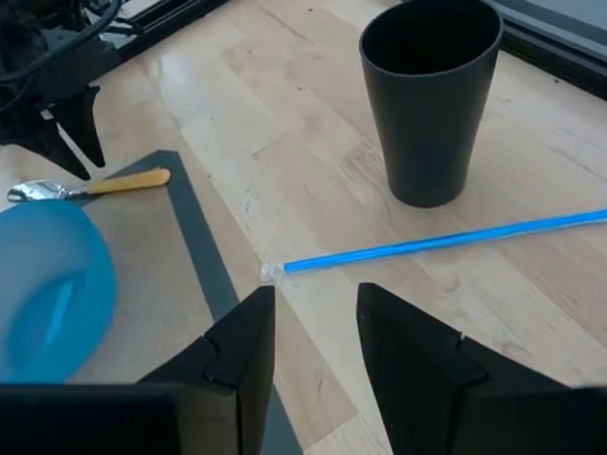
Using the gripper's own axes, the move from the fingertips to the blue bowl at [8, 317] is 0.251m to the left, 0.147m down and 0.218m forward.
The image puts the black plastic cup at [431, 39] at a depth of 0.264m.
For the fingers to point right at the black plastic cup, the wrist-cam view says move up.
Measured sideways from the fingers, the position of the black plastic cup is 0.091m to the right.
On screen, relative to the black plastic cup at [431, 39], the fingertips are lower.
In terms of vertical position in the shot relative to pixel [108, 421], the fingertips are further up.
